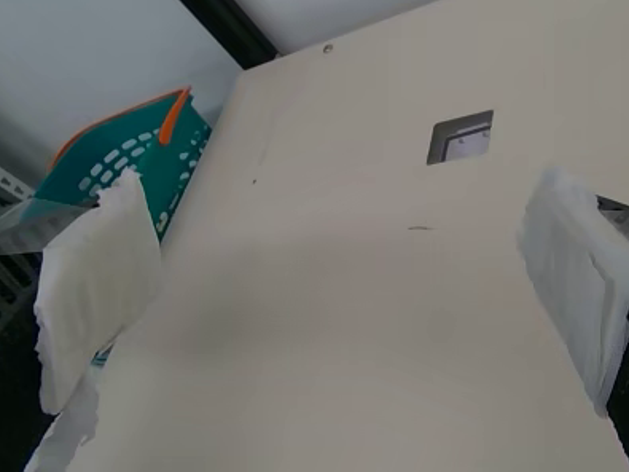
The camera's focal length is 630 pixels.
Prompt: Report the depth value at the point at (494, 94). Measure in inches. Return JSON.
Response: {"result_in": 22.1}

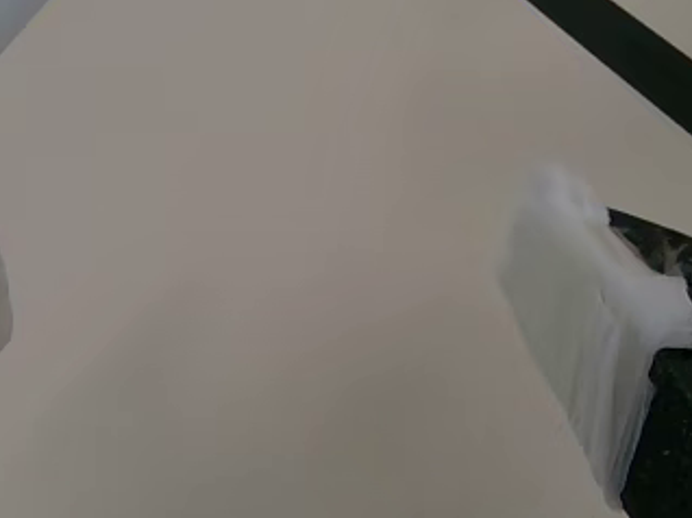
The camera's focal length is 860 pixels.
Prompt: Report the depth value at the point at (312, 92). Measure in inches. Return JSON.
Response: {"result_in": 15.0}

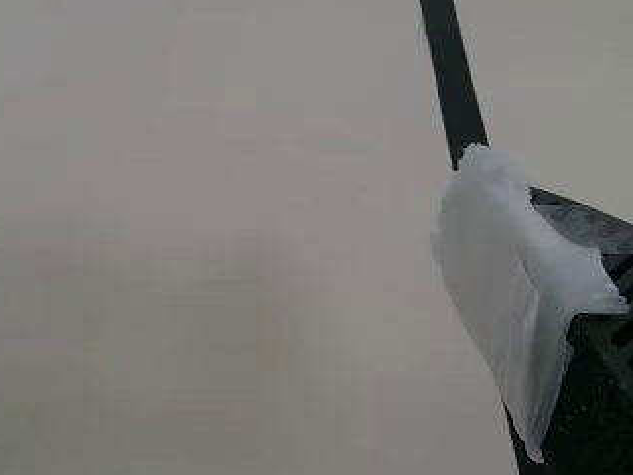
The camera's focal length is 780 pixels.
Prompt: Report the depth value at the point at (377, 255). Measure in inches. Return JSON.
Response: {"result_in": 13.6}

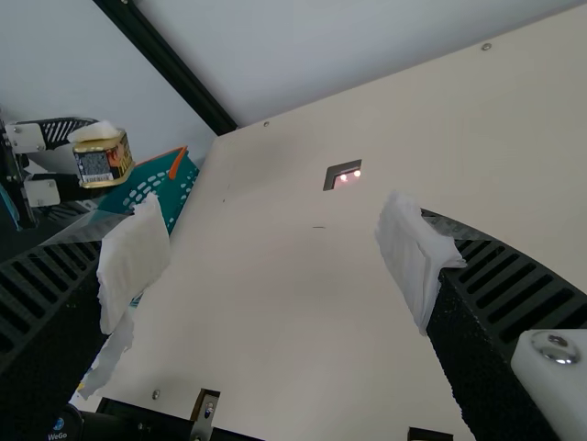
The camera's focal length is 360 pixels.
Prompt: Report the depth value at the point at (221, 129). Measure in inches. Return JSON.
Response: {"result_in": 34.8}

